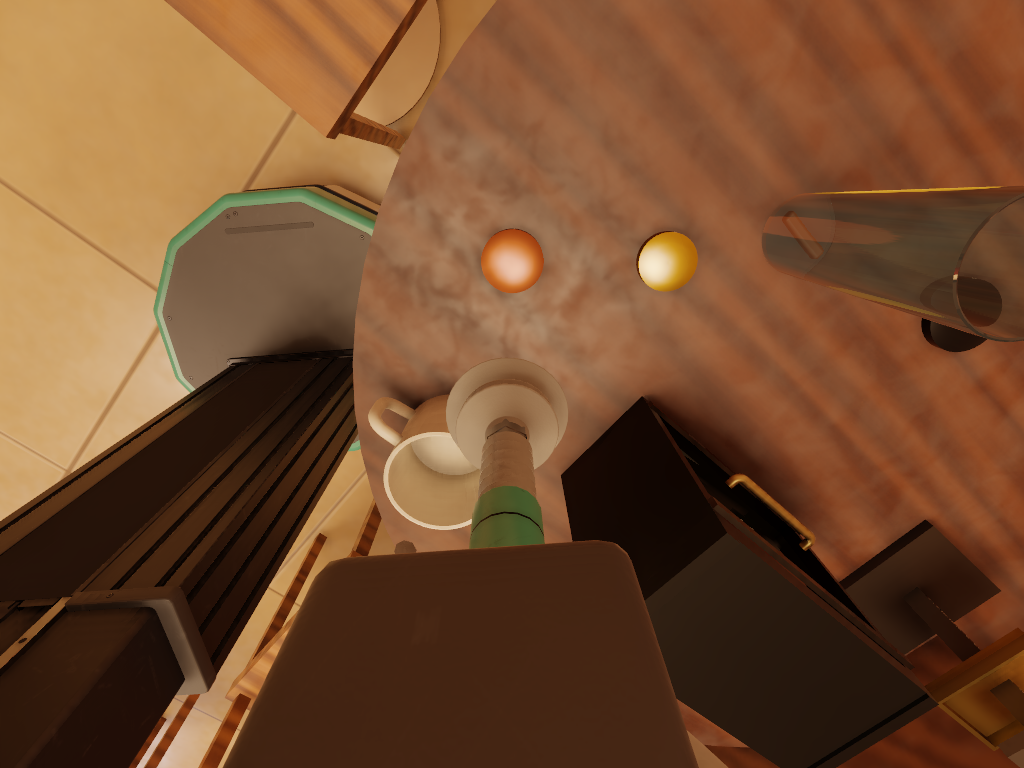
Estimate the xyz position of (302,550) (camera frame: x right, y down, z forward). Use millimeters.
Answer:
(-618, 491, 1527)

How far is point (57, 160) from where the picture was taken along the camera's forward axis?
1.14m

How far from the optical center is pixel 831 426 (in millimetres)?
525

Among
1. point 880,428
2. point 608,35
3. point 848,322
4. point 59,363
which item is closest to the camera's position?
point 608,35

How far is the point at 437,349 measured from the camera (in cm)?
50.4

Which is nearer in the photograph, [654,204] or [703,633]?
[703,633]

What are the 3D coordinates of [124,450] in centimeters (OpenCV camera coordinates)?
(-52.8, 9.1, 70.5)

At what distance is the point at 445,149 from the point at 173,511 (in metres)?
0.47

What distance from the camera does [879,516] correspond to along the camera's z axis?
57.0 cm

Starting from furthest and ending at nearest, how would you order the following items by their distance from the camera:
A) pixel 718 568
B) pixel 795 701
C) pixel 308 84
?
pixel 308 84
pixel 795 701
pixel 718 568

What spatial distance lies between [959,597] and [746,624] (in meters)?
0.45

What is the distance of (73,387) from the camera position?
4.371ft

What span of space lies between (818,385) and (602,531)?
10.70 inches

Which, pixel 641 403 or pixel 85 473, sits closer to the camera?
pixel 641 403

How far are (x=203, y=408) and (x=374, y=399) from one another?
1.524 ft

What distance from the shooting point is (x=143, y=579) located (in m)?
0.46

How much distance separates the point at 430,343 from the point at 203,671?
35.9 cm

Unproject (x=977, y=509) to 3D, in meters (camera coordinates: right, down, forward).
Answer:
(0.512, 0.138, 0.570)

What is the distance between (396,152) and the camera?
3.724 ft

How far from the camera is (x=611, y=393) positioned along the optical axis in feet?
1.70

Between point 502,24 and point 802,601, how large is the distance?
475 millimetres

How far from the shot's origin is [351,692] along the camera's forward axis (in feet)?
0.12

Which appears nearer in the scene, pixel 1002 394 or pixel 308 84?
pixel 1002 394
